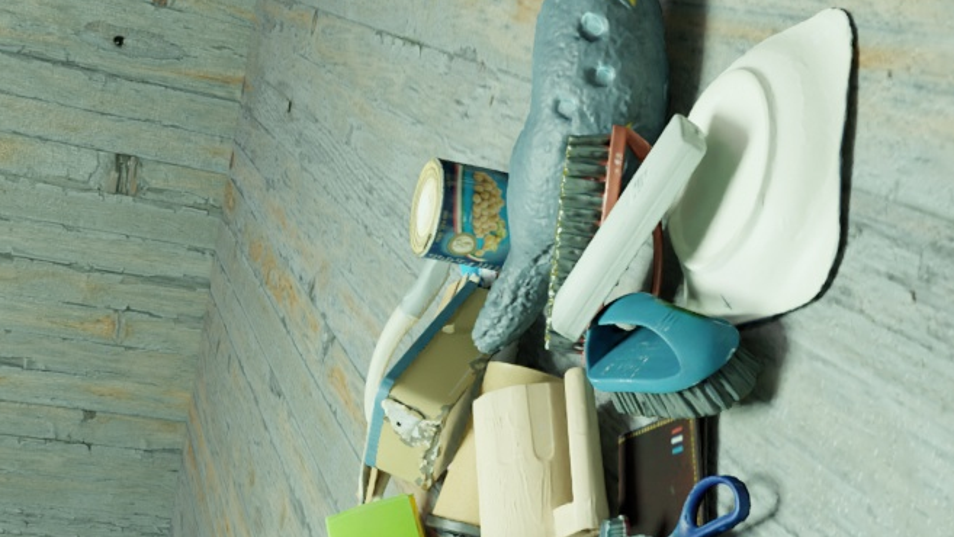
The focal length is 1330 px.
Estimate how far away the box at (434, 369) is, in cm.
100.9
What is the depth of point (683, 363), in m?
0.731
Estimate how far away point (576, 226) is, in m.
0.788
